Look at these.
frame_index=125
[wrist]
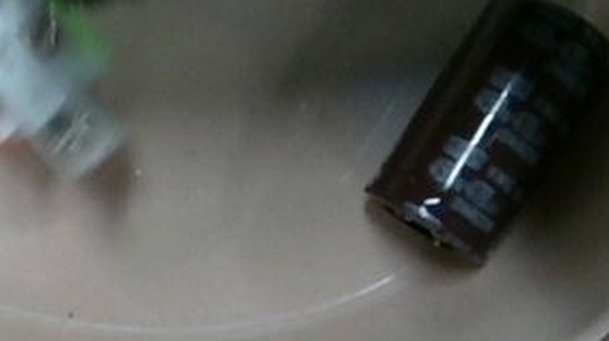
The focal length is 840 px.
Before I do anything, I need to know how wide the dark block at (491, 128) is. Approximately 3.0 cm.
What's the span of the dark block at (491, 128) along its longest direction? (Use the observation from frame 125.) Approximately 5.5 cm.
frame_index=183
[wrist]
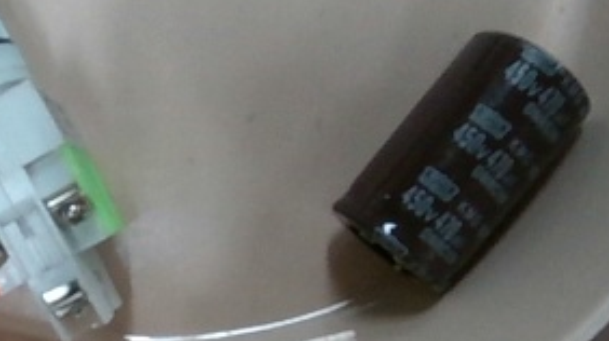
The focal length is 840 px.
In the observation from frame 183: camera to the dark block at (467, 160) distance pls Approximately 18.9 cm.
